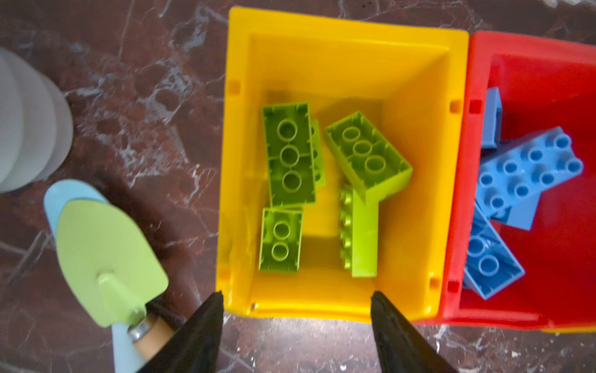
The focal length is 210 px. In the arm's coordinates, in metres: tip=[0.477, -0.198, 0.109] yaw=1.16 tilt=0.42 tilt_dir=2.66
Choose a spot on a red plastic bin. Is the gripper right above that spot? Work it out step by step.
Red plastic bin: at (541, 71)
Where the gripper would land: (292, 250)
Offset right in the image ≈ 0.139 m
Offset up in the image ≈ 0.110 m
Image right, in the arm's axes = (cos(yaw), sin(yaw)) = (cos(1.16), sin(1.16)) = (0.399, 0.917)
Image up, in the arm's axes = (-sin(yaw), cos(yaw)) = (-0.917, 0.399)
Move = offset right × image right + offset up × image up = 0.139 × (0.399, 0.917) + 0.110 × (-0.917, 0.399) = (-0.045, 0.171) m
New position = tip + move = (0.477, -0.198) + (-0.045, 0.171) = (0.432, -0.027) m
Length of the move = √((-0.045)² + 0.171²) = 0.177 m
Lined up (within 0.02 m)? 0.177 ≥ 0.02, so no
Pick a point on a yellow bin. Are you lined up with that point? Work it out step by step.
Yellow bin: at (390, 71)
Where the gripper would land: (292, 250)
Offset right in the image ≈ 0.060 m
Offset up in the image ≈ 0.116 m
Image right, in the arm's axes = (cos(yaw), sin(yaw)) = (cos(1.16), sin(1.16)) = (0.399, 0.917)
Image up, in the arm's axes = (-sin(yaw), cos(yaw)) = (-0.917, 0.399)
Move = offset right × image right + offset up × image up = 0.060 × (0.399, 0.917) + 0.116 × (-0.917, 0.399) = (-0.082, 0.101) m
New position = tip + move = (0.477, -0.198) + (-0.082, 0.101) = (0.395, -0.097) m
Length of the move = √((-0.082)² + 0.101²) = 0.130 m
Lined up (within 0.02 m)? 0.130 ≥ 0.02, so no
